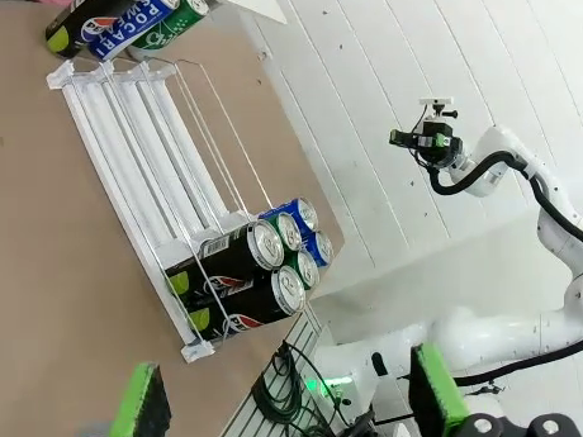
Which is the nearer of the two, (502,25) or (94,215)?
(94,215)

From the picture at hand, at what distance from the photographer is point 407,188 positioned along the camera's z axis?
6.655 feet

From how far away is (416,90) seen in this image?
6.323 ft

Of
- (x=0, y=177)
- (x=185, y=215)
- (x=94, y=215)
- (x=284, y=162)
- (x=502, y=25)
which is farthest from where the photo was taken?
(x=502, y=25)

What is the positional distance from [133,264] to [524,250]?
186.0 cm

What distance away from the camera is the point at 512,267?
1.928m

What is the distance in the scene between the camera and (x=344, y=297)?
7.333ft

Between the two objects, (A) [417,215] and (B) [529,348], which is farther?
(A) [417,215]

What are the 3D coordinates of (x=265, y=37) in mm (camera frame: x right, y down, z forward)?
(-127, -869, 2091)

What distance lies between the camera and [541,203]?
2.938ft

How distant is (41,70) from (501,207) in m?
1.888

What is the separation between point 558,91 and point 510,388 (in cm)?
147.8

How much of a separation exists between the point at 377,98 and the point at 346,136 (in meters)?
0.224

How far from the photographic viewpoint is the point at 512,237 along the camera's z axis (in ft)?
6.249

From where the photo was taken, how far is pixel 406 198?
2040 mm

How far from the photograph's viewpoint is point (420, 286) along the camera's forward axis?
2097 millimetres

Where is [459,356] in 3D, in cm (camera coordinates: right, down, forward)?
(34.6, 28.5, 87.8)

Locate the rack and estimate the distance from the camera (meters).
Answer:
(143, 141), 0.592 meters
